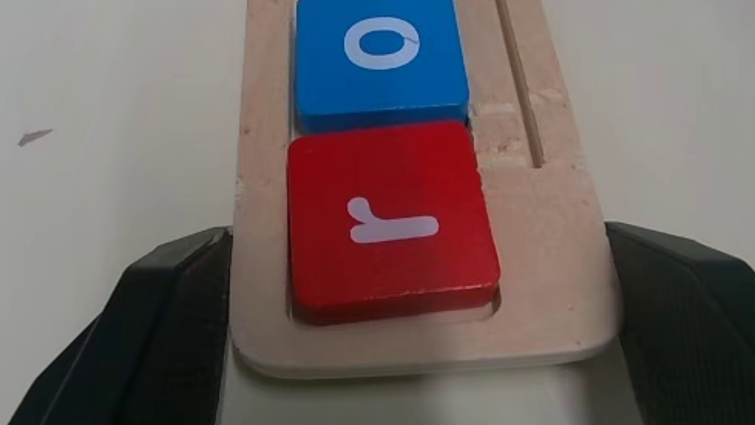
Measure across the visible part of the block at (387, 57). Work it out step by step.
Real size ≈ 3.1 cm
Edge pixels: (295, 64), (460, 52)
Apparent size = √((460 − 295)² + (64 − 52)²) = 165 px
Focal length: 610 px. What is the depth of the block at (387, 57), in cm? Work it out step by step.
Distance = focal length × real size ÷ apparent size = 610 × 3.1 ÷ 165 = 11.5 cm
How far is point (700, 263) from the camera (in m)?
0.08
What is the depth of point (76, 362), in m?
0.07
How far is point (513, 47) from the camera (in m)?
0.12
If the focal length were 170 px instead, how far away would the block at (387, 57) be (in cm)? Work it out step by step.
Distance = focal length × real size ÷ apparent size = 170 × 3.1 ÷ 165 = 3.2 cm
